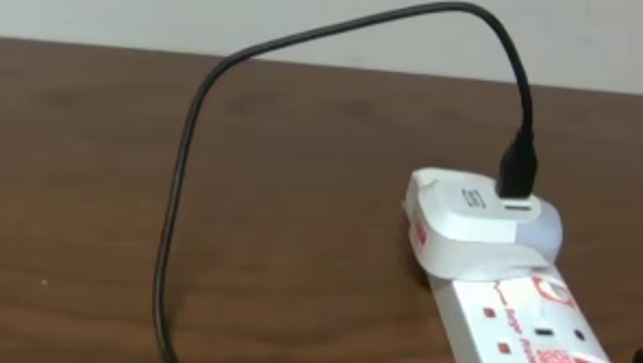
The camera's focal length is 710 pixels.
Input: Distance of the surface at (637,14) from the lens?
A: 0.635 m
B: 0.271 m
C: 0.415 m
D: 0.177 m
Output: A
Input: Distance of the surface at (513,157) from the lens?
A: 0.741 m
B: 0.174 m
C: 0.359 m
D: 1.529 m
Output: C
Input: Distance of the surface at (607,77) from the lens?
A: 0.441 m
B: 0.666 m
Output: B
